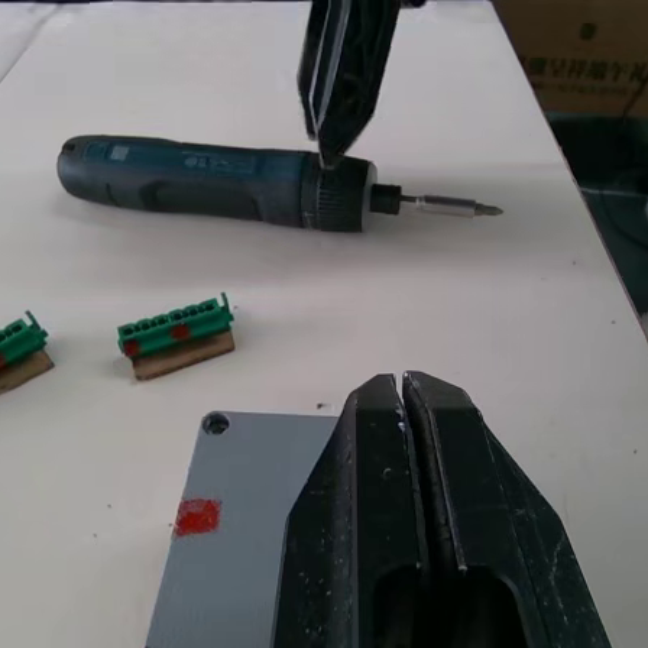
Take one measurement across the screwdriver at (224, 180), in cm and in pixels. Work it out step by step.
Physical size ~ 24.2 cm
Edge pixels: (57, 162), (500, 212)
Size in pixels = sqrt((500 - 57)**2 + (212 - 162)**2) = 446 px
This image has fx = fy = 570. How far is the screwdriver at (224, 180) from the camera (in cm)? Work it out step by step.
Distance = focal length * physical size / size in pixels = 570 * 24.2 / 446 = 30.9 cm
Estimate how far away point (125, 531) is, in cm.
20.3
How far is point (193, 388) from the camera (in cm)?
24.3
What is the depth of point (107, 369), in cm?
24.9
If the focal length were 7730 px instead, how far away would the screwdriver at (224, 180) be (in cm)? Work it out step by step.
Distance = focal length * physical size / size in pixels = 7730 * 24.2 / 446 = 419.4 cm
